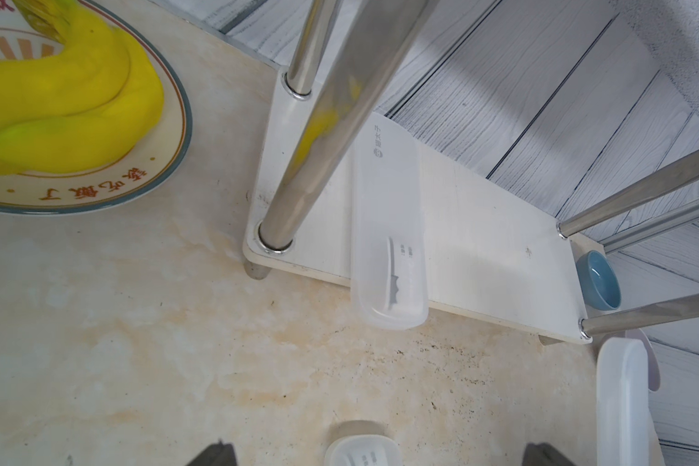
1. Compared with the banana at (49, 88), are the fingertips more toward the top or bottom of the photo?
Bottom.
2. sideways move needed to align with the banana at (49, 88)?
Left: 19.4cm.
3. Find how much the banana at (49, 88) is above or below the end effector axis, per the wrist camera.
Up: 10.0cm.
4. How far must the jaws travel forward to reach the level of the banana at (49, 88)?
15.4cm.
